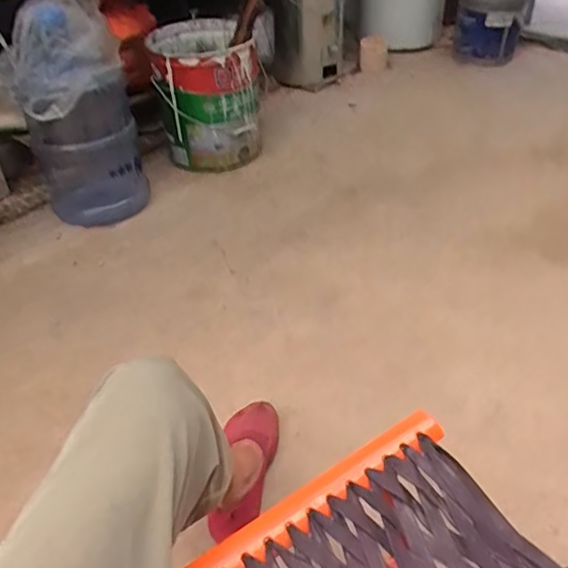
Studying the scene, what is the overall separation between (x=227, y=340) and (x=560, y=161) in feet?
3.681

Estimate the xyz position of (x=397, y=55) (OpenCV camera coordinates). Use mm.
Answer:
(446, -898, 2291)

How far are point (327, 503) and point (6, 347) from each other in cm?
85.7

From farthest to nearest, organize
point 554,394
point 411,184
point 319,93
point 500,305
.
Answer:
1. point 319,93
2. point 411,184
3. point 500,305
4. point 554,394

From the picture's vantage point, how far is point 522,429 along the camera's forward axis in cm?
95.3

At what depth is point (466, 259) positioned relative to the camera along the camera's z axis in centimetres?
131.9

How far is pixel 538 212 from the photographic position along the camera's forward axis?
143.7cm

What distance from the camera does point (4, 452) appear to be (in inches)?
36.98

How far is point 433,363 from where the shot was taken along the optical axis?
104.2 cm

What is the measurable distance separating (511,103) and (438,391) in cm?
133.8

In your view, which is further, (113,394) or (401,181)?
(401,181)

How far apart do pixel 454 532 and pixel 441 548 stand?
2.0 centimetres

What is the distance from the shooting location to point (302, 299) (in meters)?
1.237

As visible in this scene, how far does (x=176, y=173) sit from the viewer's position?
1654 mm

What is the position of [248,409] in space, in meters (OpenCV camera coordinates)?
(-0.057, 0.203, 0.941)

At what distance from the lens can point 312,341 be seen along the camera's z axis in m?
1.103

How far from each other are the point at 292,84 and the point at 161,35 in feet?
1.817

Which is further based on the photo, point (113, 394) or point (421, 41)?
point (421, 41)

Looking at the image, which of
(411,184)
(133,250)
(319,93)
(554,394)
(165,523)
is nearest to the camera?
(165,523)

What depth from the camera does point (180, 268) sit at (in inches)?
50.03

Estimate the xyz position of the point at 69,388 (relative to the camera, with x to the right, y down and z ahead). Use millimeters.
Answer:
(-375, 182, 1019)

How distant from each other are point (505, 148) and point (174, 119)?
969mm

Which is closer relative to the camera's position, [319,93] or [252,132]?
[252,132]
